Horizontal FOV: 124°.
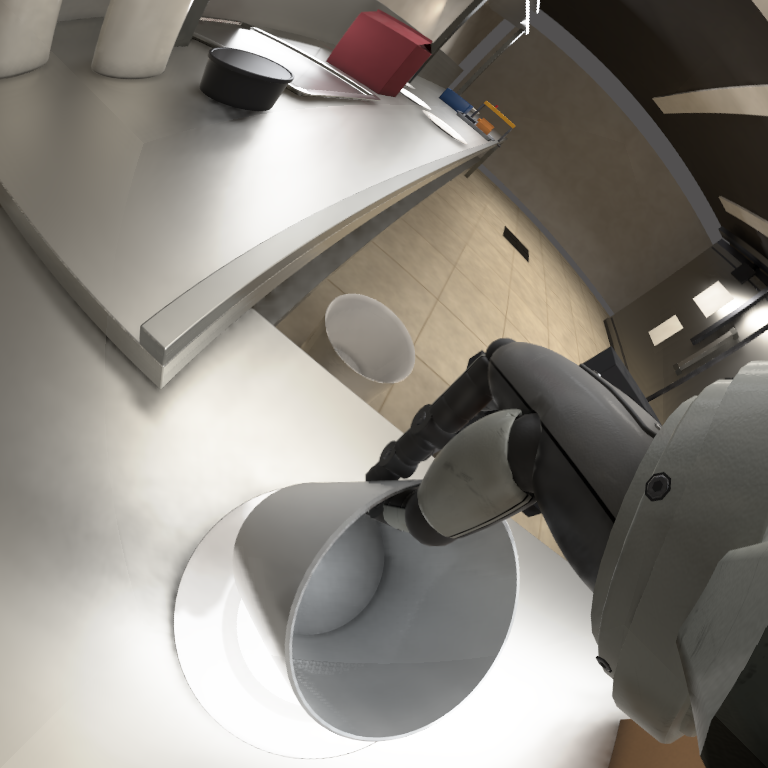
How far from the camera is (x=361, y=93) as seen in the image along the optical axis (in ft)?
3.12

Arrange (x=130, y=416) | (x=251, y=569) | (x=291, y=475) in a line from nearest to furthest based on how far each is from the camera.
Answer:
(x=251, y=569) < (x=130, y=416) < (x=291, y=475)

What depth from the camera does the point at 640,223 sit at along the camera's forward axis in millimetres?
5809

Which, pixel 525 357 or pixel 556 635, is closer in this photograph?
pixel 525 357

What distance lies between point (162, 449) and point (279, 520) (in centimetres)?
19.5

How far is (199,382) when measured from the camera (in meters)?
0.30

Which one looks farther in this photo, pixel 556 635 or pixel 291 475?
pixel 556 635

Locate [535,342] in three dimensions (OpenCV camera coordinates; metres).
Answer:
(1.381, -0.378, 3.030)

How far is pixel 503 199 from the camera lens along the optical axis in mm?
5556

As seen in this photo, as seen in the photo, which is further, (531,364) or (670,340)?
(670,340)

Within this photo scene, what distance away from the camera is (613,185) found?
5586 mm

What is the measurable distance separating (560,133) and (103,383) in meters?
8.19

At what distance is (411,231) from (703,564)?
2874mm

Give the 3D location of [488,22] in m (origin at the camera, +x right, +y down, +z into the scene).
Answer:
(1.561, -5.400, 3.170)

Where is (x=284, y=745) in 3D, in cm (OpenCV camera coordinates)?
(-7.9, 28.6, 16.9)

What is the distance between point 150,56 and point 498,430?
2.557ft

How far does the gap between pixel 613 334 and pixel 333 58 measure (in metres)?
5.98

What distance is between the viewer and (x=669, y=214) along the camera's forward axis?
5349mm

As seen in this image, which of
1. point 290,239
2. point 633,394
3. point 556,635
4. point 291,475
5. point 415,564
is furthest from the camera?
point 633,394

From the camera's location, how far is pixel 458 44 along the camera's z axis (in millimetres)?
3378

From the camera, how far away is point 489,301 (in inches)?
111.20

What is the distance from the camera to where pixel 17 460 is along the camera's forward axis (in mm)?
168

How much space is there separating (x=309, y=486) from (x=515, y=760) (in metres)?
0.51
